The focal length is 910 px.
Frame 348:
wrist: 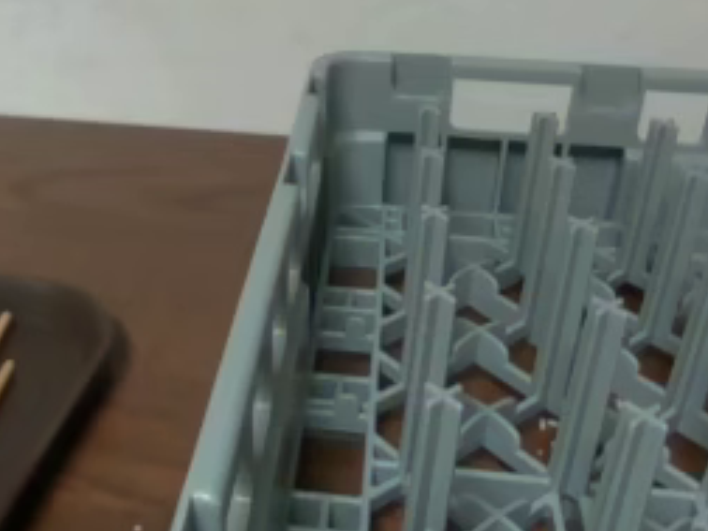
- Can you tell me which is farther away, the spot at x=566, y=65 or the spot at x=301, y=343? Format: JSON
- {"answer": "spot at x=566, y=65"}
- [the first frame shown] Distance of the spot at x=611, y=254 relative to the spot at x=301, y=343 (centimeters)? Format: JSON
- {"answer_cm": 20.0}
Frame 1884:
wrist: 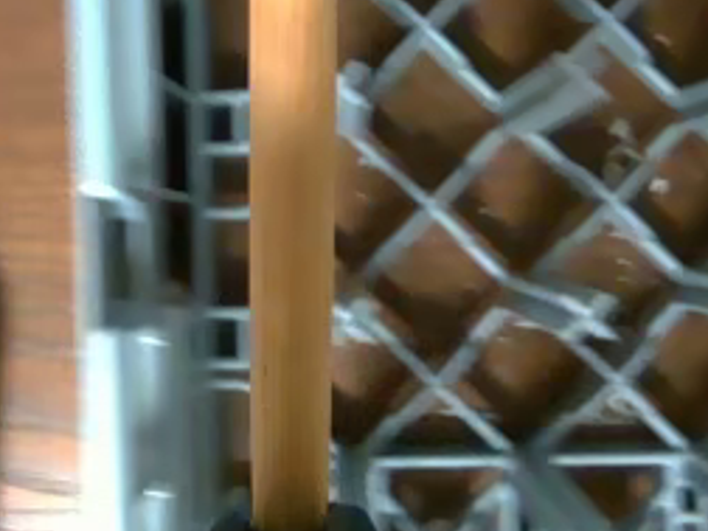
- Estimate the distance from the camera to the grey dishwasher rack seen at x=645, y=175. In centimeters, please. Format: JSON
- {"answer_cm": 29.2}
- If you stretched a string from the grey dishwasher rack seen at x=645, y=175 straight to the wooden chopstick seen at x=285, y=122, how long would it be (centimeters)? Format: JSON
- {"answer_cm": 22.8}
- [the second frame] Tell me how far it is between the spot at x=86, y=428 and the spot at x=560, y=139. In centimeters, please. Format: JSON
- {"answer_cm": 18.2}
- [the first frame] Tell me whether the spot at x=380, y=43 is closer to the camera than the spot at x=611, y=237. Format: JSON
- {"answer": false}
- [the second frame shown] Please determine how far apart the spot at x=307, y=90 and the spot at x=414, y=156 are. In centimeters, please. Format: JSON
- {"answer_cm": 21.2}
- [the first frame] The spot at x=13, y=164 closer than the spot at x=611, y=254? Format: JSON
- {"answer": false}
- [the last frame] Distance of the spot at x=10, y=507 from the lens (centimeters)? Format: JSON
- {"answer_cm": 30.0}
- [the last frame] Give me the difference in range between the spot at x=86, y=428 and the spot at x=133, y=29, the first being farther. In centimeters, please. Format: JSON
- {"answer_cm": 9.2}
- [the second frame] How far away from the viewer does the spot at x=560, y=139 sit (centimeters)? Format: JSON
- {"answer_cm": 29.5}
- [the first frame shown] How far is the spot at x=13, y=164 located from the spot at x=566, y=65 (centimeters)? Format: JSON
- {"answer_cm": 34.0}
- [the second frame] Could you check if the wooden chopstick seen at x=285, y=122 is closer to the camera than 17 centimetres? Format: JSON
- {"answer": true}
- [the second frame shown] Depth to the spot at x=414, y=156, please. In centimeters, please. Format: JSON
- {"answer_cm": 29.6}
